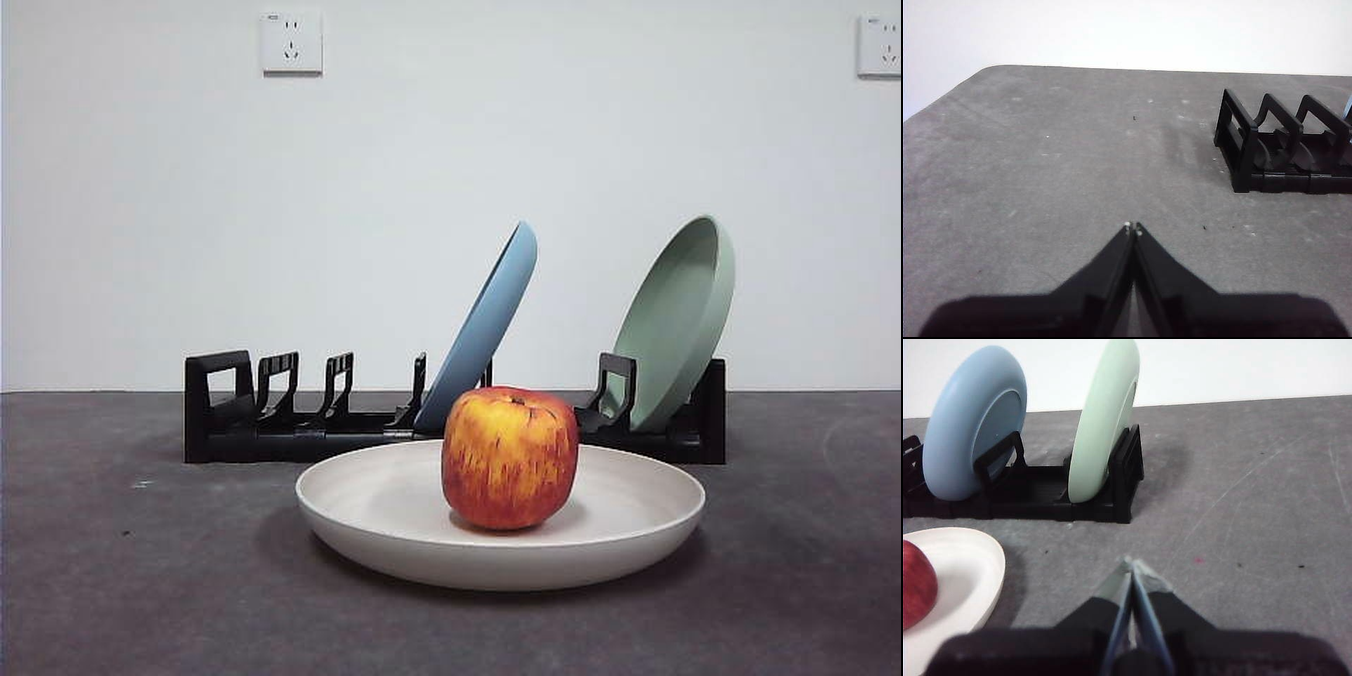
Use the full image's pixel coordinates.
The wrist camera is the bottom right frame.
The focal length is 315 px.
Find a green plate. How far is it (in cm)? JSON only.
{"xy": [1103, 426], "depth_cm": 28.3}
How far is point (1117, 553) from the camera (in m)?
0.324
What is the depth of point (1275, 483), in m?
0.402
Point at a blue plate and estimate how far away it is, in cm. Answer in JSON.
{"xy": [974, 423], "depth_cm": 32.7}
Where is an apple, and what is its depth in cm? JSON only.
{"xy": [915, 594], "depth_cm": 25.3}
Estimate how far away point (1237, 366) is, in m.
0.676
